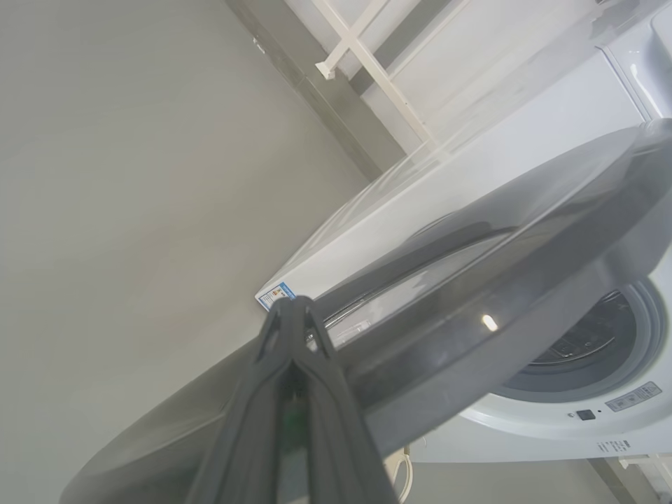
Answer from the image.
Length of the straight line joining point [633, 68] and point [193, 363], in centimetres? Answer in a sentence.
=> The direct distance between point [633, 68] and point [193, 363] works out to 72.4 cm.
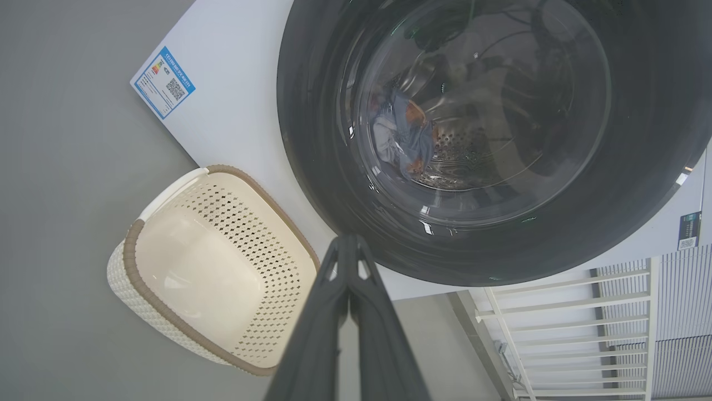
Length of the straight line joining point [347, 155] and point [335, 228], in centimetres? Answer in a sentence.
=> The direct distance between point [347, 155] and point [335, 228] works out to 12.0 cm.
